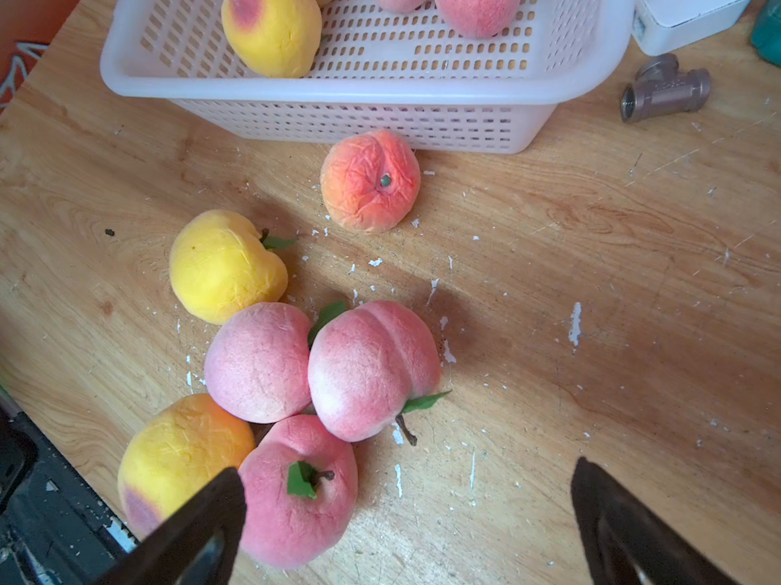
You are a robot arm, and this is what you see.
> I'm about to grab the pink peach @ (374, 361). How wide is it, in cm?
7.7 cm.
> What's the depth of the pink peach @ (374, 361) in this frame, in cm?
18.2 cm.
